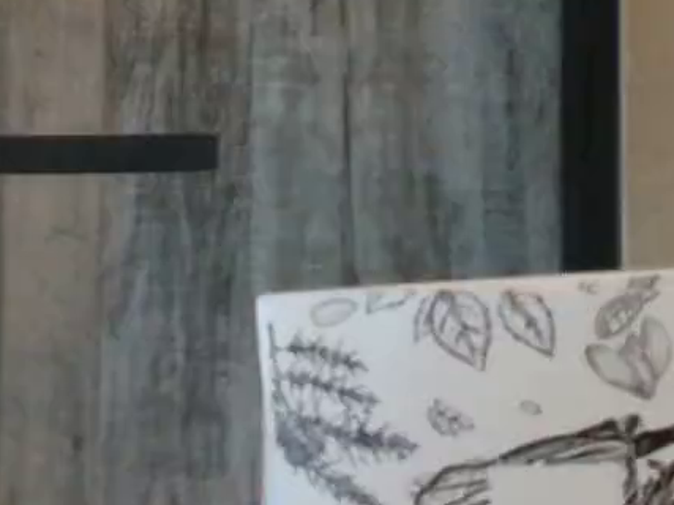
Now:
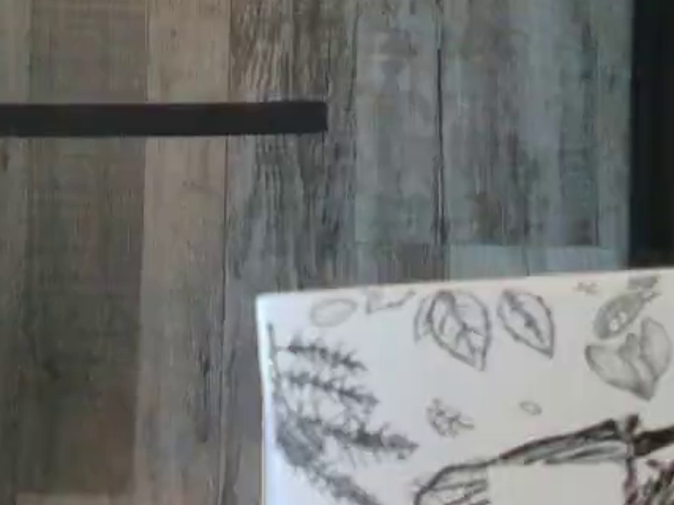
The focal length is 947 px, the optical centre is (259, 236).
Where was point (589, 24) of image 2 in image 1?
[512, 49]
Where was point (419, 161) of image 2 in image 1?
[323, 203]
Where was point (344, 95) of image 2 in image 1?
[238, 127]
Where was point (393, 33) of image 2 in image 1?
[293, 57]
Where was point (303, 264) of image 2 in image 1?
[192, 321]
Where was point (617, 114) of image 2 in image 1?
[543, 150]
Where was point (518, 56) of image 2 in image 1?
[433, 84]
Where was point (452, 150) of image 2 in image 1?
[360, 190]
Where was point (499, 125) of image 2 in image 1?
[413, 162]
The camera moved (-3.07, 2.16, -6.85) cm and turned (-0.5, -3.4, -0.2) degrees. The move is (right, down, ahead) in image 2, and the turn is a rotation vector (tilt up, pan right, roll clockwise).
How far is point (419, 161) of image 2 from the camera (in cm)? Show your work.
Match in image 1: (323, 203)
Lens distortion: small
Without the rotation = (323, 203) rotated by (0.5, 3.4, 0.2) degrees = (380, 195)
Parallax in x = 380 − 419 = -39 px
Pixels from centre = 380 − 259 = 121 px
Depth = (focal length × move right − pixels from centre × move ahead) / parallax = (947 × (-3.07) − 121 × (-6.85)) / (-39) = (-2907.29 − (-828.85)) / (-39) = -2078.44 / (-39) = 53.3 cm
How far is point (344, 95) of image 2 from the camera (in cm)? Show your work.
Match in image 1: (238, 127)
Lens distortion: small
Without the rotation = (238, 127) rotated by (0.5, 3.4, 0.2) degrees = (295, 119)
Parallax in x = 295 − 344 = -49 px
Pixels from centre = 295 − 259 = 36 px
Depth = (focal length × move right − pixels from centre × move ahead) / parallax = (947 × (-3.07) − 36 × (-6.85)) / (-49) = (-2907.29 − (-246.6)) / (-49) = -2660.69 / (-49) = 54.3 cm
